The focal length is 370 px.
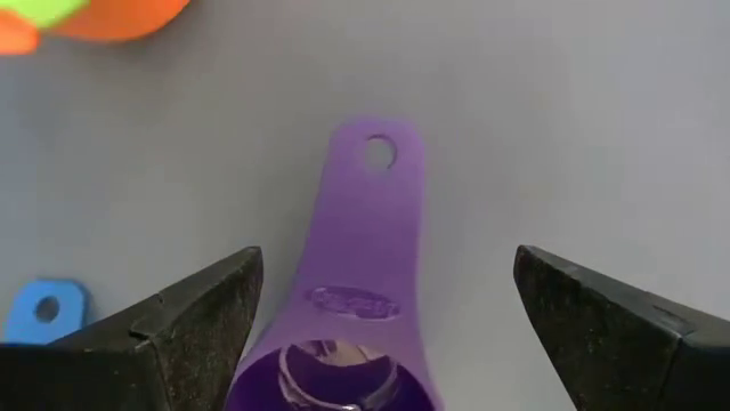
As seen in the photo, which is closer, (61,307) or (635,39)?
(635,39)

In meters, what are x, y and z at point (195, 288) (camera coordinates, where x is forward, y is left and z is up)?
(0.077, 0.035, -0.016)

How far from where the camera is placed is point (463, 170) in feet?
0.482

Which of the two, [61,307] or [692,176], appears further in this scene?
[61,307]

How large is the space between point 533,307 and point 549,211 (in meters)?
0.062

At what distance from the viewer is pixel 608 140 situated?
141 mm

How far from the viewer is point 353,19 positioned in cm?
13.9

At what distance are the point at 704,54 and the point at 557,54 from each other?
51 mm

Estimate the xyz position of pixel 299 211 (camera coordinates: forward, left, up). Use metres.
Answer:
(0.154, 0.026, -0.001)

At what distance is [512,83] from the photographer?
0.140m

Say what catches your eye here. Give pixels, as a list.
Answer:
- purple cup [355, 290]

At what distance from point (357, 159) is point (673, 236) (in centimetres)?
12.8

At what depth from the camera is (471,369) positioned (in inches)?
6.42

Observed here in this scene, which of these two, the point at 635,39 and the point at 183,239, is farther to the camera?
the point at 183,239

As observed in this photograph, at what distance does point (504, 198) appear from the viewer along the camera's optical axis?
14.8 cm

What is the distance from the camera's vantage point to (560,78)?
0.453 feet

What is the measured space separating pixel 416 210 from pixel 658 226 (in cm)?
9.6

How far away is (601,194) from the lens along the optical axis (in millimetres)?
145
